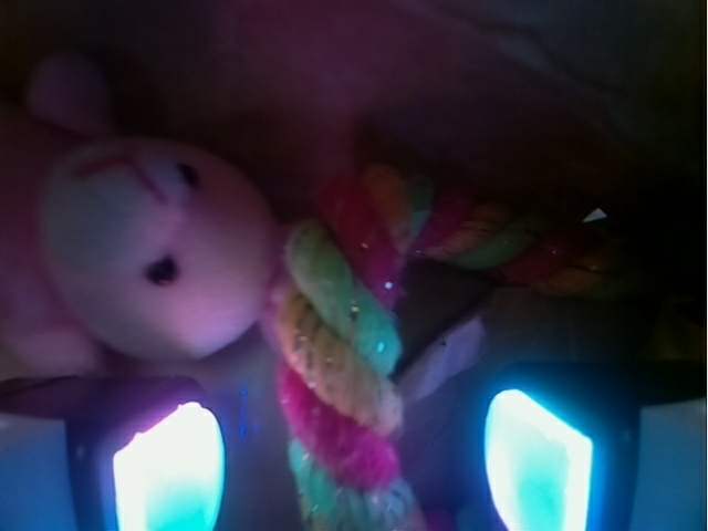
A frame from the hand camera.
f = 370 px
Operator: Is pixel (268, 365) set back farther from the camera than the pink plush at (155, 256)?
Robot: yes
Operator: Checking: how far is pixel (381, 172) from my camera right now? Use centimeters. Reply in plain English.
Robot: Pixel (381, 172) sits 6.3 centimeters from the camera.
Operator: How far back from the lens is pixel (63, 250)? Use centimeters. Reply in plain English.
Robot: The distance between the lens and pixel (63, 250) is 5.0 centimeters.
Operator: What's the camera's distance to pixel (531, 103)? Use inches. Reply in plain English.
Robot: From the lens, pixel (531, 103) is about 2.6 inches away.
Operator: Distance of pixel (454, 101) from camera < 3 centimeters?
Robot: no
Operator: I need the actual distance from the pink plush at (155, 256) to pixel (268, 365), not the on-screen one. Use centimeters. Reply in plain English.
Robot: Pixel (268, 365) lies at a distance from the pink plush at (155, 256) of about 4.3 centimeters.
